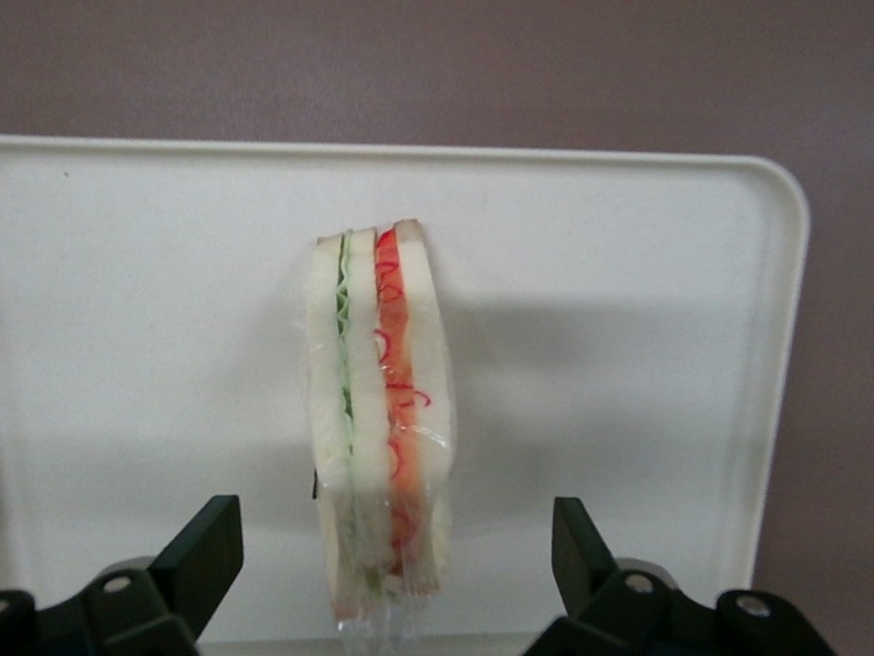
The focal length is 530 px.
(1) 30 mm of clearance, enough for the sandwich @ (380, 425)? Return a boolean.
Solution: False
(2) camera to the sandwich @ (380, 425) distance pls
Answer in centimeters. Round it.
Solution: 18 cm
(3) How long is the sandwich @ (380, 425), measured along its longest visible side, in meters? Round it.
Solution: 0.15 m
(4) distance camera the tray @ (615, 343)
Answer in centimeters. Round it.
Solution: 25 cm
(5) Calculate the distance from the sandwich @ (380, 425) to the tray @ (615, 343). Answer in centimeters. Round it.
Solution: 13 cm
